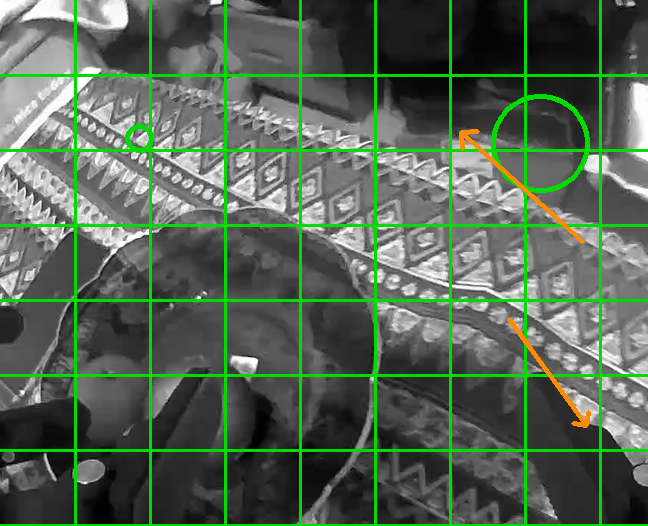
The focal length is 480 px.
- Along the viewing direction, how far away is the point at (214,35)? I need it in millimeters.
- 901 mm
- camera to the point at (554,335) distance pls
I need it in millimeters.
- 271 mm
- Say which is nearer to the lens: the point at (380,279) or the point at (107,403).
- The point at (107,403)
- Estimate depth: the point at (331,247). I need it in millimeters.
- 296 mm
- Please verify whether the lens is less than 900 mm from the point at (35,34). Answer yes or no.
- Yes
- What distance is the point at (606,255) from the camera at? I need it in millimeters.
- 284 mm
